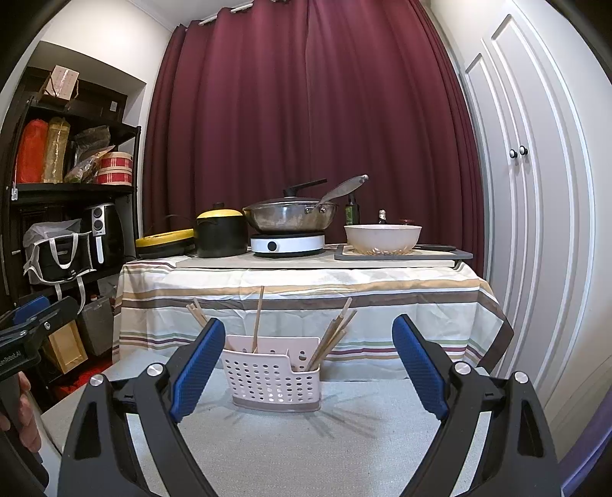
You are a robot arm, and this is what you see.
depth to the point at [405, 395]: 41 centimetres
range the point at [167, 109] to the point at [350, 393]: 163 centimetres
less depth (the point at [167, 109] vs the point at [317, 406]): The point at [317, 406]
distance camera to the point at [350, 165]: 102 centimetres
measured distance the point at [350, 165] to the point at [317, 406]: 97 centimetres
